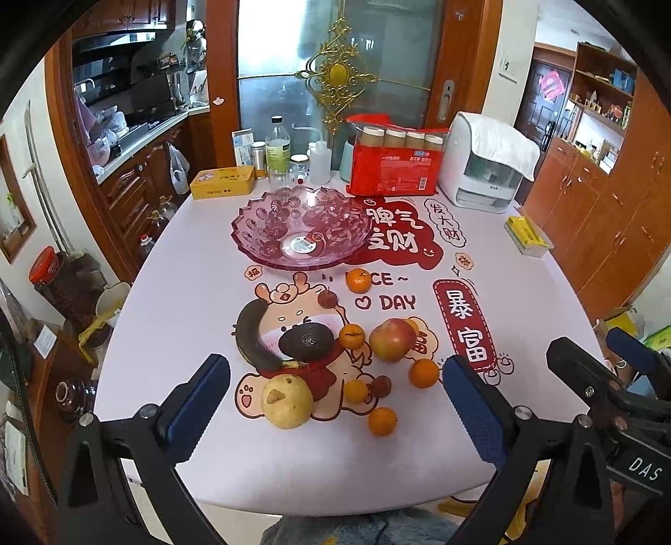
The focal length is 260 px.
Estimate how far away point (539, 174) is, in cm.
163.9
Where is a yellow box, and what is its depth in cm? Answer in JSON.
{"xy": [526, 236], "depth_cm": 58.6}
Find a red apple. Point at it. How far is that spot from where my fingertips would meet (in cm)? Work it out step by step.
Where the fingertips would meet: pixel (333, 351), depth ≈ 13.1 cm
Red apple: pixel (392, 340), depth ≈ 35.4 cm
Ahead = object depth − fingertip depth = 35.4 − 13.1 = 22.3 cm
Right of the fingertips ≈ 8.4 cm
Down from the fingertips ≈ 4.4 cm
Straight-line distance = √(ahead² + right² + down²) = √(22.3² + 8.4² + 4.4²) = 24.2 cm
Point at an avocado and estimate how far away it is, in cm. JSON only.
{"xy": [306, 342], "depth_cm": 35.2}
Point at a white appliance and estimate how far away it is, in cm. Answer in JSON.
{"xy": [482, 168], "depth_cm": 61.0}
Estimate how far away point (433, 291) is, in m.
0.489
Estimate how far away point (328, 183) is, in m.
0.739
